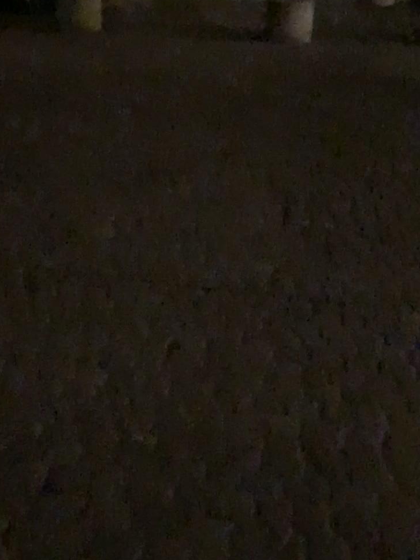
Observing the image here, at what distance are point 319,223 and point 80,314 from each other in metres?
1.40

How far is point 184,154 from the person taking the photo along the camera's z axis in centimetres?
502

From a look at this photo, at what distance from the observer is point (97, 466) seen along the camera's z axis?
218 centimetres

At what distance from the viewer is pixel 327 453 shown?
7.51 ft

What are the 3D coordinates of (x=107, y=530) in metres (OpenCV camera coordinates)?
(-0.22, 0.53, 1.94)

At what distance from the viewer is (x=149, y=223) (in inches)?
154

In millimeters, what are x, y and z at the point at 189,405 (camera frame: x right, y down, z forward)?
(-56, 337, 2479)

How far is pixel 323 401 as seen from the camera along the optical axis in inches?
100

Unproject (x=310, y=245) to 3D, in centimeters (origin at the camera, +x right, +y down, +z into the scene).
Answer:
(40, -14, 377)

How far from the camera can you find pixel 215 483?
2.13m

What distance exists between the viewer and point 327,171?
190 inches

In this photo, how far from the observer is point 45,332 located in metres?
2.86

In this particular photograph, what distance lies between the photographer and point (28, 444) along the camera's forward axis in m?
2.25
